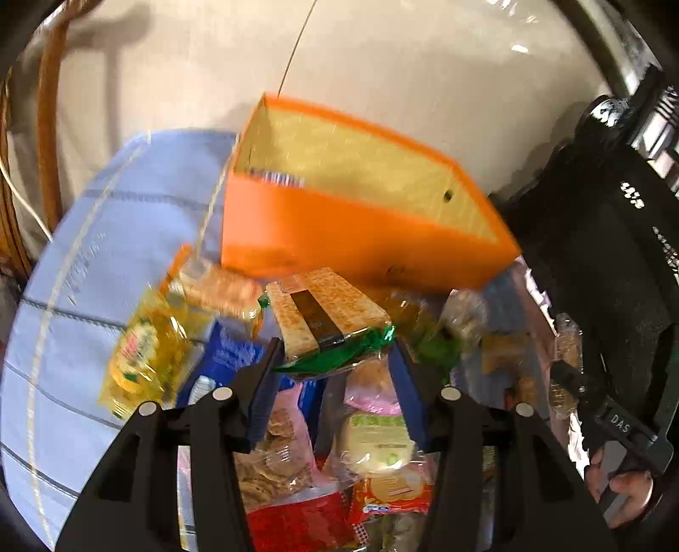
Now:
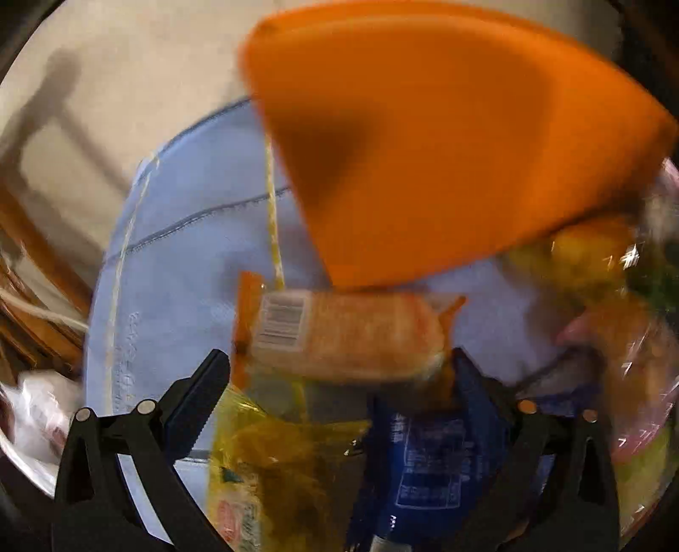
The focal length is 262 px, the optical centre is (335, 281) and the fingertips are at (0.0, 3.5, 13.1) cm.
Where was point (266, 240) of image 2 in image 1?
[198, 230]
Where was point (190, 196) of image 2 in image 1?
[162, 180]
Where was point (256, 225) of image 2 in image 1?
[195, 221]
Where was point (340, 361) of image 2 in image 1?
[214, 295]
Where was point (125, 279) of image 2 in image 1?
[102, 210]
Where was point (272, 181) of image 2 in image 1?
[214, 199]
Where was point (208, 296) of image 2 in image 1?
[156, 245]
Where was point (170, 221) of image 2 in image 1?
[144, 188]
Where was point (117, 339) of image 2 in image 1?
[82, 245]
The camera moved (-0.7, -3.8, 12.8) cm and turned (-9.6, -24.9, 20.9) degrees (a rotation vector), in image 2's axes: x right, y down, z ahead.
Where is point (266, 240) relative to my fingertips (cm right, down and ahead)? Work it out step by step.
Same point in image 1: (198, 230)
Lens distortion: too large to triangulate
Depth by eye ≈ 15.7 cm
Right of the camera ≈ -4.3 cm
Down from the camera ≈ -2.6 cm
Offset = (right, down, depth) − fingertips = (-4.3, -2.6, 15.7) − (0.0, 3.5, 13.1) = (-4.3, -6.1, 2.6) cm
If I closed now, would that point be between the fingertips? no
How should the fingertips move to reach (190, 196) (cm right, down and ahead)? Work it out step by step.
Same point in image 1: (162, 180)
Lens distortion: too large to triangulate
Depth by eye ≈ 19.3 cm
Right of the camera ≈ -12.6 cm
Down from the camera ≈ -7.4 cm
Offset = (right, down, depth) − fingertips = (-12.6, -7.4, 19.3) − (0.0, 3.5, 13.1) = (-12.6, -10.9, 6.2) cm
If I closed now, would that point be between the fingertips? no
